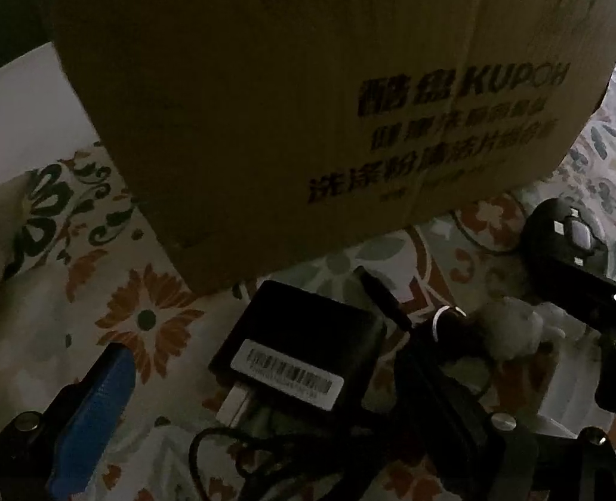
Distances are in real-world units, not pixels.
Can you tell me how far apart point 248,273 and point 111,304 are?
7.2 centimetres

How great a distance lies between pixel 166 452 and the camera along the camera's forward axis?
0.412 ft

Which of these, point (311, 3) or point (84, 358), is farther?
point (84, 358)

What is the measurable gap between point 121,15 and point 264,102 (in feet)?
0.133

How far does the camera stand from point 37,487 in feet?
0.148

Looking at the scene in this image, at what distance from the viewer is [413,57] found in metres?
0.086

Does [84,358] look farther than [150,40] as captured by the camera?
Yes

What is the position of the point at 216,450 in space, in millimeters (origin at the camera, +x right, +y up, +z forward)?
(-34, -80, 127)

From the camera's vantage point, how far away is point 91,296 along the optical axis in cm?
16.1

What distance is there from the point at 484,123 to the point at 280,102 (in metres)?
0.085

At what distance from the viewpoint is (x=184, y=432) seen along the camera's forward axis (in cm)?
13.1

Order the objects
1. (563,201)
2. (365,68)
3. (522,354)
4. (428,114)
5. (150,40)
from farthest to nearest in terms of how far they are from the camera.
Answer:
1. (563,201)
2. (522,354)
3. (428,114)
4. (365,68)
5. (150,40)

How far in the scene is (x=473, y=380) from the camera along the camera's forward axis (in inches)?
5.54

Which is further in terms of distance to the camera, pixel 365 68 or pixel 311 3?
pixel 365 68

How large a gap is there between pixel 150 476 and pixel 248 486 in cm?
4.1

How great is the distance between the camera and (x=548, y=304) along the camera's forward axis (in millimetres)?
136

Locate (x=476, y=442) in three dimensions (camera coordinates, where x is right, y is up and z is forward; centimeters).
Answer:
(3.9, -4.2, 6.8)

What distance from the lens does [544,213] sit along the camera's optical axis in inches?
6.17

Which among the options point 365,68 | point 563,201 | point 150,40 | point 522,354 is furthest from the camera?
point 563,201

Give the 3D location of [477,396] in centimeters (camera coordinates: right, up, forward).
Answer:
(7.4, -6.2, 13.8)

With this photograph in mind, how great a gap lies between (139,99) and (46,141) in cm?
23.6

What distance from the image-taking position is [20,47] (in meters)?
0.357

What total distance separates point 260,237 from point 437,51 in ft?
0.290
